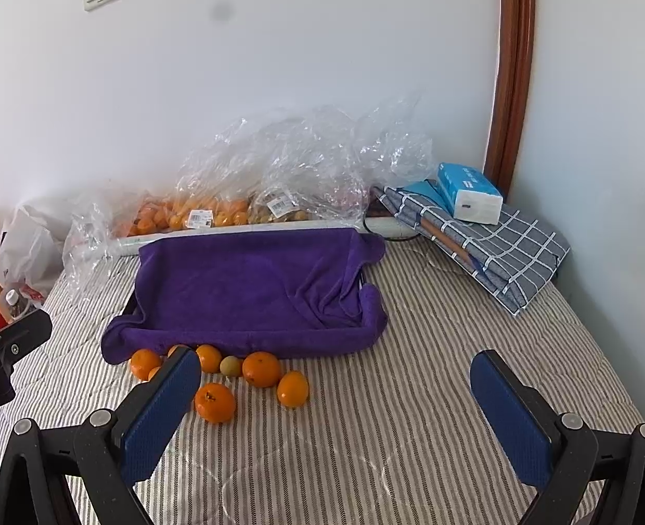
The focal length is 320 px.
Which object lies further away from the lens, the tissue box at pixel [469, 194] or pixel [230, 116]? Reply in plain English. Of the pair the tissue box at pixel [469, 194] and pixel [230, 116], the one farther out is pixel [230, 116].
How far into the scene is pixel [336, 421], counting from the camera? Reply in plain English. The distance from the camera to pixel [336, 421] comes out to 0.296 metres.
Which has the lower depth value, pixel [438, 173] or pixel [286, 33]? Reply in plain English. Looking at pixel [438, 173] and pixel [286, 33], what sits nearer the lens is pixel [286, 33].
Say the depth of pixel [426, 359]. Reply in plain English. Looking through the camera, pixel [426, 359] is about 0.348 metres away.
